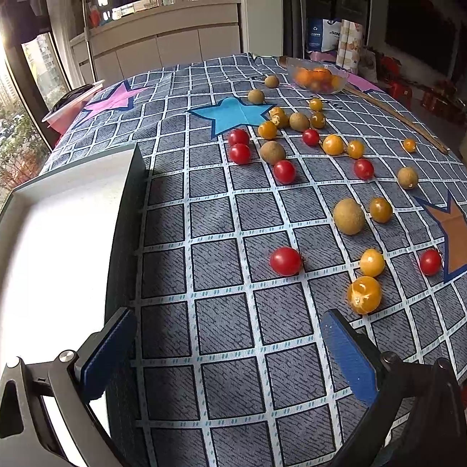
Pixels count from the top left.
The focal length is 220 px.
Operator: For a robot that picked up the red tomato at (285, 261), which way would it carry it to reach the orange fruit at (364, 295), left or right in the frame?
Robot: right
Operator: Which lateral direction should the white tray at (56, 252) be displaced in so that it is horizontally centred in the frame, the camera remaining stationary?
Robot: right
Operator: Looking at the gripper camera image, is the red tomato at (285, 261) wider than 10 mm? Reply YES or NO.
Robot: YES
